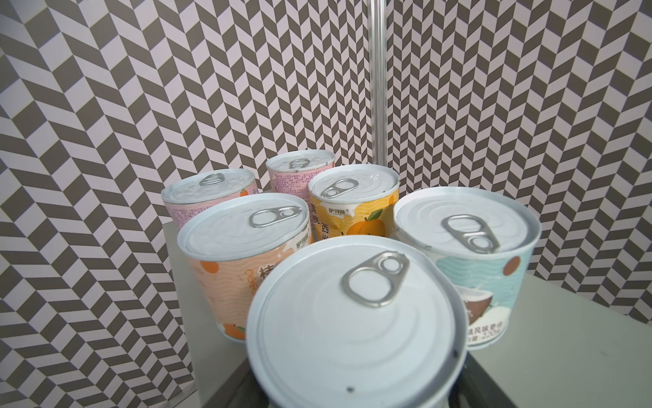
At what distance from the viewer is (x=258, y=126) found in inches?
17.38

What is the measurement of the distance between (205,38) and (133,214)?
27.5 cm

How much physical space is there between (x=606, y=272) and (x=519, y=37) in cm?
43.8

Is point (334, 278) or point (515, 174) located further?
point (515, 174)

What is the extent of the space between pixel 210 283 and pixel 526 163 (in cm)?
56.1

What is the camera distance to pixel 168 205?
0.181m

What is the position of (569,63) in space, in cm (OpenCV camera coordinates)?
(35.1, -24.5, 36.7)

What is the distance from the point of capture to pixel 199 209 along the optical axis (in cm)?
17.6

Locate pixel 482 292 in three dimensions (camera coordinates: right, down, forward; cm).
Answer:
(6.3, 3.1, 11.0)

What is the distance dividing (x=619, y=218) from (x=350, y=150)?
1.802 feet

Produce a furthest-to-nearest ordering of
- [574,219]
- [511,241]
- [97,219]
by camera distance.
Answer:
1. [574,219]
2. [97,219]
3. [511,241]

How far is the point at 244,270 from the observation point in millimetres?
118

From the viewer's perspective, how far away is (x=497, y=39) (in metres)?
0.415

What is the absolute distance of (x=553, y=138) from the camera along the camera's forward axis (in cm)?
41.4

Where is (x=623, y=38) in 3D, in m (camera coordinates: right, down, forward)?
(0.385, -0.251, 0.323)

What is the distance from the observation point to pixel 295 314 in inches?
3.13

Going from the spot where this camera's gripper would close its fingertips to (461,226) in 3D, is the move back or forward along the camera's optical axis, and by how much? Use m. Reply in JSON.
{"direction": "forward", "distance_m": 0.028}

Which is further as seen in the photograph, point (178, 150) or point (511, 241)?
point (178, 150)

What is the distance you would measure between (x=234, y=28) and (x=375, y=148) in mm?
413

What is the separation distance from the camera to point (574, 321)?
0.452 ft

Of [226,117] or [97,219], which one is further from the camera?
[226,117]

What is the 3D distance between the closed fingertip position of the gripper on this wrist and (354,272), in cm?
3.2

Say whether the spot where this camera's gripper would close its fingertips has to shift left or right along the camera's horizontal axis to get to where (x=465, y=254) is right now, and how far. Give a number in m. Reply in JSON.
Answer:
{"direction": "right", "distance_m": 0.052}

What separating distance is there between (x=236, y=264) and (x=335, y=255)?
5.2 centimetres

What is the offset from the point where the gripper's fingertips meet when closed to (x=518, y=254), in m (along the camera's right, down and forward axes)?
(0.074, -0.039, 0.007)

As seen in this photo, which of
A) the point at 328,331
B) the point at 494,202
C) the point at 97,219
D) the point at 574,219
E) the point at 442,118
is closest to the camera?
the point at 328,331

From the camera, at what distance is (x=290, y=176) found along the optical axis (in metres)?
0.223
